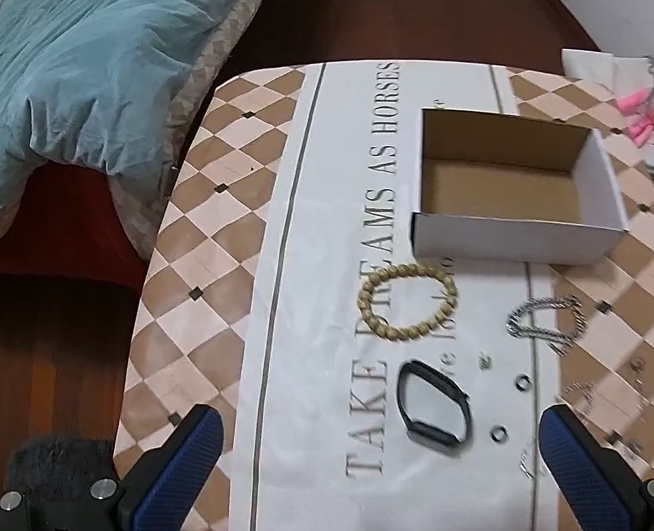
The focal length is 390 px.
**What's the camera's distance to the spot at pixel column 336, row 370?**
0.301 metres

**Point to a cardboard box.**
column 514, row 239

